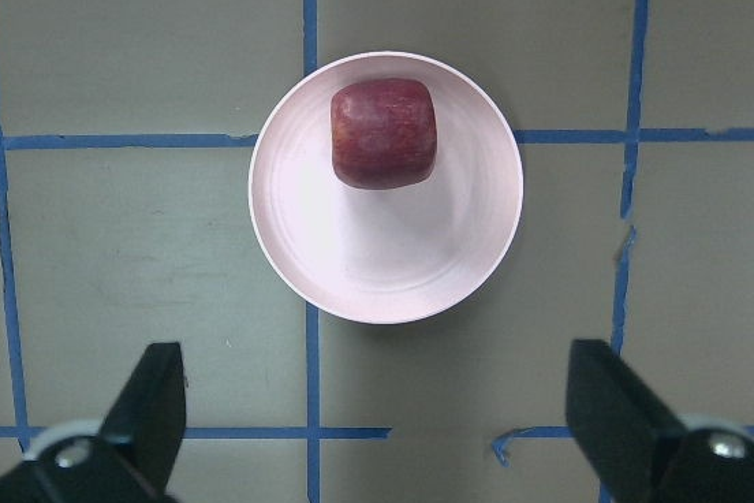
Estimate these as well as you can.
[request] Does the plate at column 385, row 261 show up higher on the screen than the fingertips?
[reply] Yes.
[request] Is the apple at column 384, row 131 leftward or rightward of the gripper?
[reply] Right.
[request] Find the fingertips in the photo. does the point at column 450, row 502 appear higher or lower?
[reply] Lower.
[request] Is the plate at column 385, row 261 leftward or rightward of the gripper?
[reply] Right.
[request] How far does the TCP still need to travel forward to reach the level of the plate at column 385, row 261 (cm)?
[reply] 32.1cm.
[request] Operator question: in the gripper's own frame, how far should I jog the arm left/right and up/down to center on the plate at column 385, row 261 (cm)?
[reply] Right: 2.5cm and down: 7.3cm.
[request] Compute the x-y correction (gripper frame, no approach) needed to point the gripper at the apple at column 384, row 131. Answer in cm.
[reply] Right: 1.8cm and up: 3.2cm.
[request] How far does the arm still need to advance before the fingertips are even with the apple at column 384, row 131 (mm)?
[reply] 250mm.
